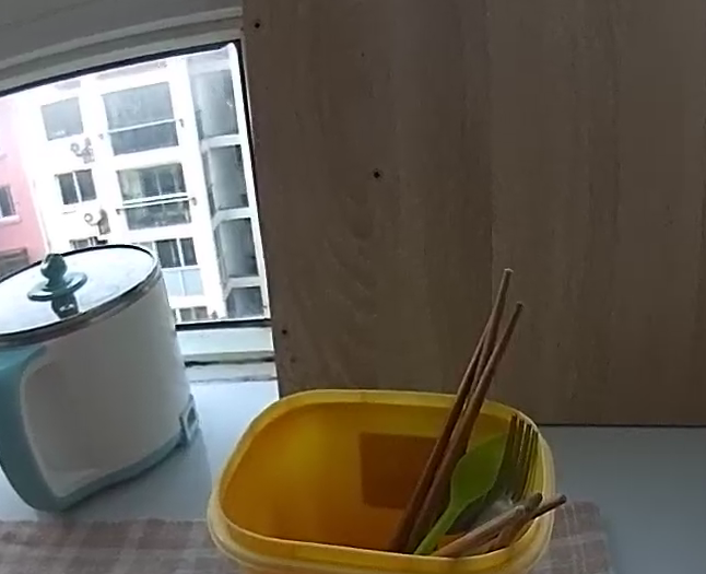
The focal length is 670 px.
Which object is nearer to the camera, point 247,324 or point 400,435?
point 400,435

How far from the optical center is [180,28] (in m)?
0.527

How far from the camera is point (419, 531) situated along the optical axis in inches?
12.30

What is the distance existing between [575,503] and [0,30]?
59.9 centimetres

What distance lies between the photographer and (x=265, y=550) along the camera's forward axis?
242 millimetres

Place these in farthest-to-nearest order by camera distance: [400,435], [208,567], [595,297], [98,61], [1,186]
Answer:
[1,186] > [98,61] > [595,297] > [208,567] > [400,435]

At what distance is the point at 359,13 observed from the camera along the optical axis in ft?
1.521

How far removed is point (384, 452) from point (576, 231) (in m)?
0.248

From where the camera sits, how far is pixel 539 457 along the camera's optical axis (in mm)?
281

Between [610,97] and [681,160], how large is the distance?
0.235 ft

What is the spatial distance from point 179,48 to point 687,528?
1.836 ft

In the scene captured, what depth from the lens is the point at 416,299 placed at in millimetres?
515

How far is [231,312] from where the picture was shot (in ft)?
2.243

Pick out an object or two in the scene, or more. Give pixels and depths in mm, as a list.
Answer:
- green plastic utensil (473, 482): 315 mm
- teal handle (12, 421): 405 mm
- pale wooden board (572, 176): 480 mm
- metal fork (517, 449): 305 mm
- yellow plastic tub (380, 570): 229 mm

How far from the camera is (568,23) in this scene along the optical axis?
450 mm

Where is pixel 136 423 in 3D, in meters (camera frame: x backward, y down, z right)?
(-0.487, 0.099, -0.166)

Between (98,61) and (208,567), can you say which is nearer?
(208,567)

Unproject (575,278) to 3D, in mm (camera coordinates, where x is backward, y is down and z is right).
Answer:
(-499, -12, 169)
